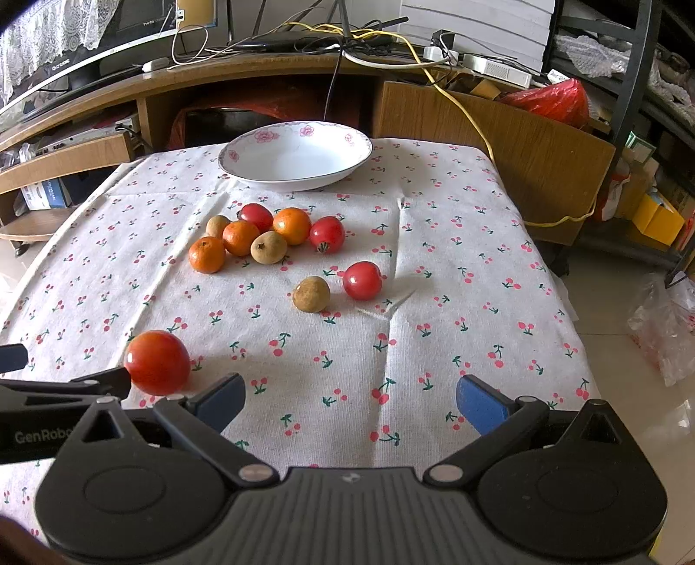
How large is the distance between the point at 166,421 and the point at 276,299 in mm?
167

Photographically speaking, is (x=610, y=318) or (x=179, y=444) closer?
(x=179, y=444)

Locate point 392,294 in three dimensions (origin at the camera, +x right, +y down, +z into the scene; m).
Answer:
(0.031, -0.006, 0.239)

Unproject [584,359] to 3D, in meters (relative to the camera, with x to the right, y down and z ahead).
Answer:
(0.183, 0.044, 0.201)

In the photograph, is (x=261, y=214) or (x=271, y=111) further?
(x=271, y=111)

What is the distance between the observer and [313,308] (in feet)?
0.712

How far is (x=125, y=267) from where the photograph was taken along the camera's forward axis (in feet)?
0.819

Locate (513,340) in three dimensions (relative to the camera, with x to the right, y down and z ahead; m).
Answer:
(0.118, 0.027, 0.213)

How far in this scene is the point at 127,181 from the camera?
35.9 cm

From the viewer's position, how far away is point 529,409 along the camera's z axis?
0.255 feet

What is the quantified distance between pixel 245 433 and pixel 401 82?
0.447m

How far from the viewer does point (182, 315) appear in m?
0.219

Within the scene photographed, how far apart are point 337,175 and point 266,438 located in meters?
0.246

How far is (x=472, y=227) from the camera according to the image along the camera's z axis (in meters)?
0.300

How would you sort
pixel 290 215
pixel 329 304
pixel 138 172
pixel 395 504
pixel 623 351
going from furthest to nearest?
1. pixel 623 351
2. pixel 138 172
3. pixel 290 215
4. pixel 329 304
5. pixel 395 504

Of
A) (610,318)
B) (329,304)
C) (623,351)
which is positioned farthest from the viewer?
(610,318)

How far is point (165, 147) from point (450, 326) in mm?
545

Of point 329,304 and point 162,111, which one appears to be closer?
point 329,304

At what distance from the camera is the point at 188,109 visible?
437mm

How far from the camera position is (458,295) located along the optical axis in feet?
0.789

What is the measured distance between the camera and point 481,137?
0.407m

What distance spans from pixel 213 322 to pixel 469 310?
18.8 cm

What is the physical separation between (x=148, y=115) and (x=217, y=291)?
41.4cm
